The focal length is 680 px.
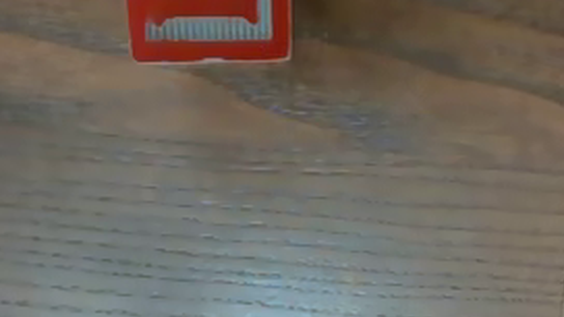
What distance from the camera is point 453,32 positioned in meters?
0.157

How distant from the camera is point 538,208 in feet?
0.540

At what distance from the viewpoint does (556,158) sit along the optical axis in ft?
0.534

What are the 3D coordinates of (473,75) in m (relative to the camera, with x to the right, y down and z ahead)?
(0.046, -0.020, 0.159)

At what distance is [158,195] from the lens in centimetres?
16.2

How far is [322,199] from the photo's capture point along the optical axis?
163 mm

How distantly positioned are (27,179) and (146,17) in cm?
5.6

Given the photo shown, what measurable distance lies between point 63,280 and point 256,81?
6.5cm

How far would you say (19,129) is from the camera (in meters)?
0.158

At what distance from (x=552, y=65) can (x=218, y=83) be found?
0.260ft

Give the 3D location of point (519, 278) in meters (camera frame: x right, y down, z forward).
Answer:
(0.062, 0.031, 0.168)

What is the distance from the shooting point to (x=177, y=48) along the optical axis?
0.416 feet

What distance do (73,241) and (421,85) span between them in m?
0.089

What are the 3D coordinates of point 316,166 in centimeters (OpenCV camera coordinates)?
(0.9, 0.2, 16.2)

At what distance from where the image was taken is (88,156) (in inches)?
6.28

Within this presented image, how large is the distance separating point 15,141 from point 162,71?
0.036 m

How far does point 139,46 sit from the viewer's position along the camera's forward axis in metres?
0.126

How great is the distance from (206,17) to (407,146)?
0.060 meters
